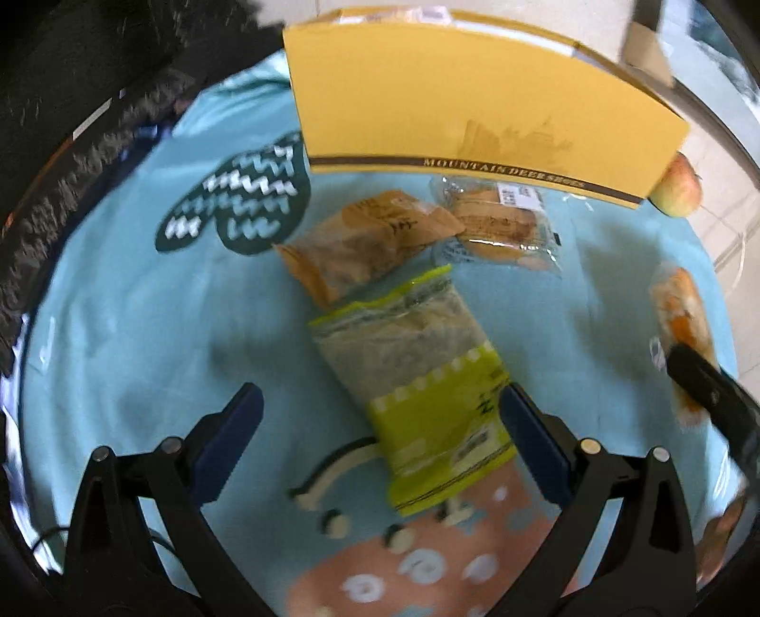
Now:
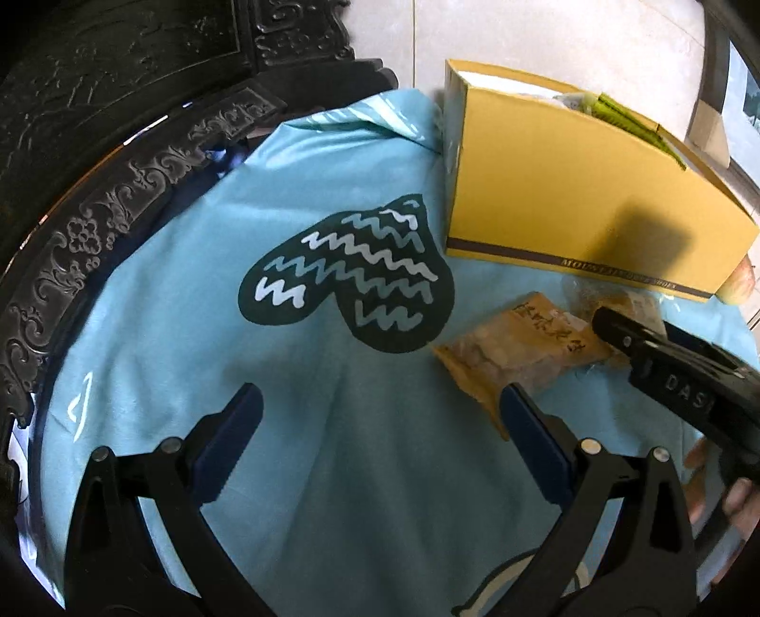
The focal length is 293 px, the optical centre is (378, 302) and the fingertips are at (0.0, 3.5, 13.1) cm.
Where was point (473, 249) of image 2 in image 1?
[334, 163]
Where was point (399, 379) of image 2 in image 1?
[252, 274]
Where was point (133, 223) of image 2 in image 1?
[80, 202]
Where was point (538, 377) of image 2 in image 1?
[373, 258]
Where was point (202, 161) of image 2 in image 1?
[131, 140]
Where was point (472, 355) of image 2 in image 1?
[305, 245]
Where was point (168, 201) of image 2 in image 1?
[109, 178]
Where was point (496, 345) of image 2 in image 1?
[325, 232]
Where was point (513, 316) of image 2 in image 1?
[350, 209]
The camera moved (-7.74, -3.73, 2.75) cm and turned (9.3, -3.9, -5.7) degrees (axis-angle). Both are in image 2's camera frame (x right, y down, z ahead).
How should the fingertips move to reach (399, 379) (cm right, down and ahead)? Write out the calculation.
Same point in image 1: (252, 274)
Lens distortion: too large to triangulate
Depth: about 15.0 cm
Right of the camera = (x - centre x) * depth / focal length = (399 - 378) * 15.0 / 293 = 1.1 cm
Down from the camera = (y - centre y) * depth / focal length = (379 - 302) * 15.0 / 293 = 3.9 cm
Offset = (right, down, depth) - fingertips = (1.1, 3.9, 15.0) - (0.0, 3.5, 13.1) = (1.1, 0.4, 1.9) cm
Is that point where the fingertips would close? no
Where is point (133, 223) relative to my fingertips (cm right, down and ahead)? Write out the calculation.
Same point in image 1: (80, 202)
Lens distortion: too large to triangulate
Depth: about 16.5 cm
Right of the camera: about -19.5 cm
Down from the camera: about -6.3 cm
Offset = (right, down, depth) - fingertips = (-19.5, -6.3, 16.5) - (0.0, 3.5, 13.1) = (-19.5, -9.8, 3.4) cm
Is that point where the fingertips would close? no
